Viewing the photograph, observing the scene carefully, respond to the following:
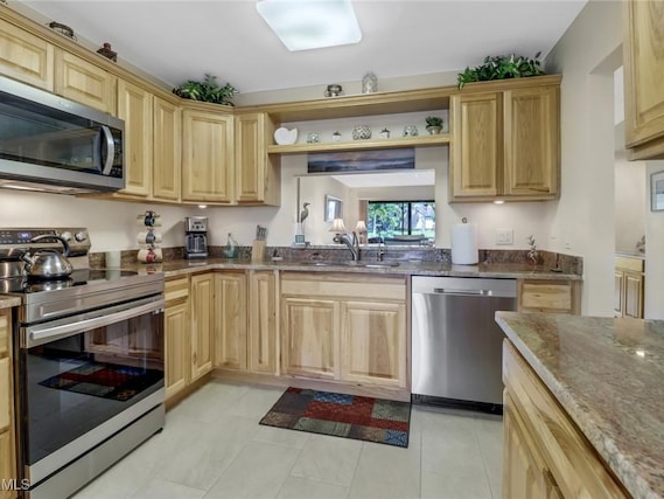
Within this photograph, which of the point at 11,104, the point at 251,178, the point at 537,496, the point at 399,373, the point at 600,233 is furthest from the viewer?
the point at 251,178

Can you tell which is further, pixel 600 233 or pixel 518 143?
pixel 518 143

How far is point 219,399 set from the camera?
256 cm

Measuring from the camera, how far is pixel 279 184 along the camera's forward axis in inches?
130

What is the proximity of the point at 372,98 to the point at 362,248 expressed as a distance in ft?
3.89

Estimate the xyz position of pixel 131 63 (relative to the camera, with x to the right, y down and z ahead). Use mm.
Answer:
(-1517, -1399, 2733)

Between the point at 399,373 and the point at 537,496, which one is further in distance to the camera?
the point at 399,373

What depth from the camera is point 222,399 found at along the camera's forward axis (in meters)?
2.56

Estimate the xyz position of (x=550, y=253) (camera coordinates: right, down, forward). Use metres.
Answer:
(1.55, 0.03, 2.64)

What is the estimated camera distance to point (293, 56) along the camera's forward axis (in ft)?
8.75

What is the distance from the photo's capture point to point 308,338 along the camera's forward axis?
268 centimetres

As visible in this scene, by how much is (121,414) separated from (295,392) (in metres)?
1.19

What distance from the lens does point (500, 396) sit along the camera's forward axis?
7.71 ft

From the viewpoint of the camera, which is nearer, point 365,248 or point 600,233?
point 600,233

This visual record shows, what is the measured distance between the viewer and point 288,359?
2717 mm

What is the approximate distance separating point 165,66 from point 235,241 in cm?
153

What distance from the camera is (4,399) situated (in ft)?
4.52

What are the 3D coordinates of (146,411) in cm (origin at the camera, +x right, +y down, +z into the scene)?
(-104, 91, 204)

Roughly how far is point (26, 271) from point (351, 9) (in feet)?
6.78

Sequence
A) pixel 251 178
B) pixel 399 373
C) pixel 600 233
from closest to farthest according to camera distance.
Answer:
pixel 600 233 < pixel 399 373 < pixel 251 178

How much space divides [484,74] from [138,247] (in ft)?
9.49

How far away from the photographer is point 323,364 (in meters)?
2.66

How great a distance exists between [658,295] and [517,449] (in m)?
2.16
